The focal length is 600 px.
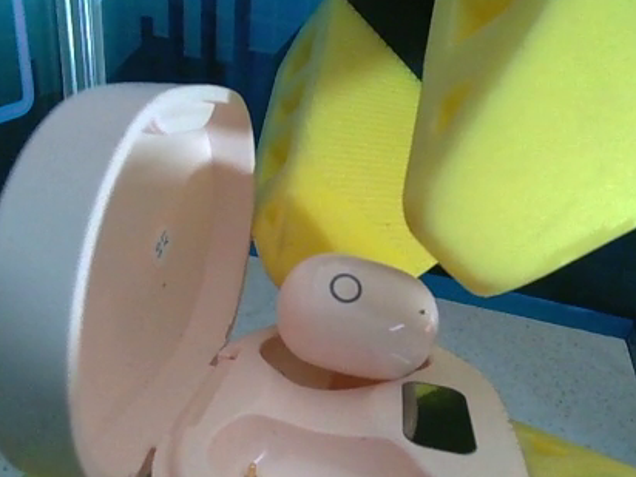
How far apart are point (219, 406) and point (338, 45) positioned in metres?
0.068

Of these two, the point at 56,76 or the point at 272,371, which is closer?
the point at 272,371

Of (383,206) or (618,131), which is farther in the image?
(383,206)

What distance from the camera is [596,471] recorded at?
76mm

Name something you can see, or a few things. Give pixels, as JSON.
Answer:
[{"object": "domed hinged lid", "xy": [111, 284]}]

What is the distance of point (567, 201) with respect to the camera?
61 millimetres

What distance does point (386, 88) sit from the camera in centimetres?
11.4

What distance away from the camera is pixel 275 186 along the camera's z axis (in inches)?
3.93

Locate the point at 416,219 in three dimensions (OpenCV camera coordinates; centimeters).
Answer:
(1.0, -0.2, 6.2)

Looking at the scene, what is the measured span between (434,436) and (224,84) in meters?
0.710

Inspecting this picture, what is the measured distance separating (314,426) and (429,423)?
1.5cm

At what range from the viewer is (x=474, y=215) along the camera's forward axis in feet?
0.200

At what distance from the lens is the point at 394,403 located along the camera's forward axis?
3.05 inches

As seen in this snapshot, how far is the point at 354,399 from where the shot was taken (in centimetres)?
7.8

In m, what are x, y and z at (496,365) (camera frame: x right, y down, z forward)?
(0.178, 0.126, 0.593)

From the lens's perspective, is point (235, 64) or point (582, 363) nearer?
point (582, 363)

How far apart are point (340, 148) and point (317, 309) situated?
36 millimetres

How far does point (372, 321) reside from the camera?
7.6cm
